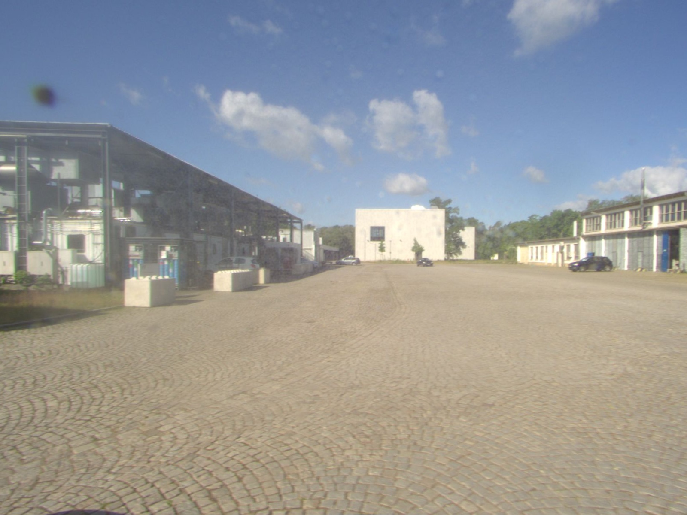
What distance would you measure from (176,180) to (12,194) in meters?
12.9

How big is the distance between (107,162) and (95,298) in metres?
8.20

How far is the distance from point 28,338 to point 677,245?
5260 centimetres

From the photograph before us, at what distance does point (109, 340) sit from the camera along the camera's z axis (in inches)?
310

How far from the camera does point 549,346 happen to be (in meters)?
7.00

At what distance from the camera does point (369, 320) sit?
10.9 m

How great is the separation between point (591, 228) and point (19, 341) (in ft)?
209

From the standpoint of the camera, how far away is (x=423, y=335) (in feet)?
27.3

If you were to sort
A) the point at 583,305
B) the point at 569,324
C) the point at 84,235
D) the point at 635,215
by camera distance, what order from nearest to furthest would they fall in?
1. the point at 569,324
2. the point at 583,305
3. the point at 84,235
4. the point at 635,215

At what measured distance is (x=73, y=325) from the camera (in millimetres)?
9658

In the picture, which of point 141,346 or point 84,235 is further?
point 84,235

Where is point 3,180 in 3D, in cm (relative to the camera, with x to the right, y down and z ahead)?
(-1559, -340, 2025)

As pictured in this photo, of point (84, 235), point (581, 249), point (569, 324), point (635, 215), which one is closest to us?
point (569, 324)

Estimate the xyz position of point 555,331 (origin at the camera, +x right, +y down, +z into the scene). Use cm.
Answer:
(440, 148, 849)

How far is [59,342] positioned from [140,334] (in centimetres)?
137

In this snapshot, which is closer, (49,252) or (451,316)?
(451,316)

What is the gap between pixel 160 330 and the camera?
9135 millimetres

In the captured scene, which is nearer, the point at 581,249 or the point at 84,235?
the point at 84,235

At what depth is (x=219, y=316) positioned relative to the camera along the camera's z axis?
11323mm

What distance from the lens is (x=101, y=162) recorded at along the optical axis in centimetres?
2125

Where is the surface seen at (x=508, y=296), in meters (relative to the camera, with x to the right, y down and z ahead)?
(6.54, 1.50, 16.38)

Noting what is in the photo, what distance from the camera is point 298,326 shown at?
400 inches

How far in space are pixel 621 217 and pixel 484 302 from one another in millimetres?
44120
